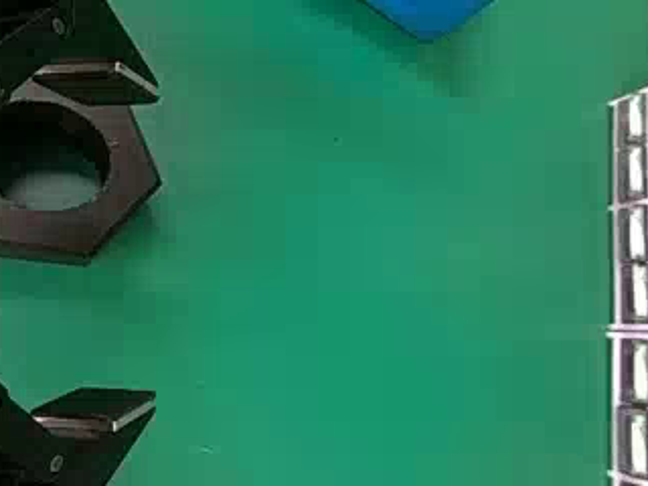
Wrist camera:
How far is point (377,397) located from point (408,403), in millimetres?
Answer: About 32 mm
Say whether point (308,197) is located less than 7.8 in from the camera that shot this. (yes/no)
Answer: No
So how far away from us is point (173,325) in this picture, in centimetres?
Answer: About 27.4 cm
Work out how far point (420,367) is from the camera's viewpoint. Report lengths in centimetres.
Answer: About 36.5 cm
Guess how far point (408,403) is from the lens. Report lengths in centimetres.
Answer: About 35.4 cm
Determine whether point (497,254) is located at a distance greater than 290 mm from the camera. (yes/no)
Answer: Yes
